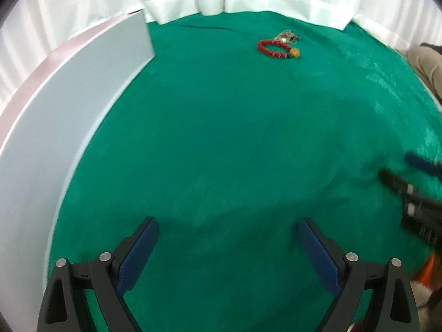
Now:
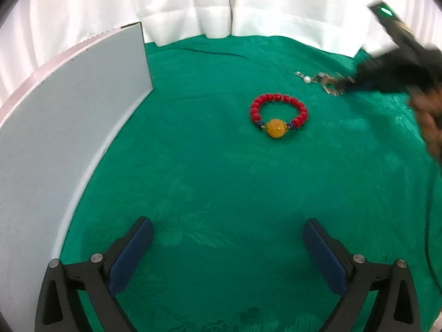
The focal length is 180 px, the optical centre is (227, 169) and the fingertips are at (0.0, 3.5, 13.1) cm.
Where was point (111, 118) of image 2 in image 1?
[115, 84]
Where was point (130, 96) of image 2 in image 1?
[134, 64]
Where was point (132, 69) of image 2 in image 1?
[138, 42]
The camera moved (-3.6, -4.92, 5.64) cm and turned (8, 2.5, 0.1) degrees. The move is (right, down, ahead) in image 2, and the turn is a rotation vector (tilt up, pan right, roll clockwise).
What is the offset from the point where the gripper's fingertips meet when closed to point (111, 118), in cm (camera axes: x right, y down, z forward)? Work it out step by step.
Same point in image 1: (115, 84)
Lens distortion: too large to triangulate
Estimated depth ≈ 14.3 cm
Right of the camera ≈ -11.2 cm
Down from the camera ≈ -5.0 cm
From the fingertips = (right, down, depth) − fingertips = (-11.2, -5.0, 14.3) − (0.0, 3.5, 13.1) = (-11.2, -8.5, 1.2) cm
Between the fingers? no
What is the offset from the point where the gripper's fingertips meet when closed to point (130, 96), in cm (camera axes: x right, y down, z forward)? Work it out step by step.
Same point in image 1: (134, 64)
Lens distortion: too large to triangulate
Estimated depth ≈ 16.4 cm
Right of the camera ≈ -10.5 cm
Down from the camera ≈ -7.9 cm
From the fingertips = (right, down, depth) − fingertips = (-10.5, -7.9, 16.4) − (0.0, 3.5, 13.1) = (-10.5, -11.4, 3.3) cm
Between the fingers? no
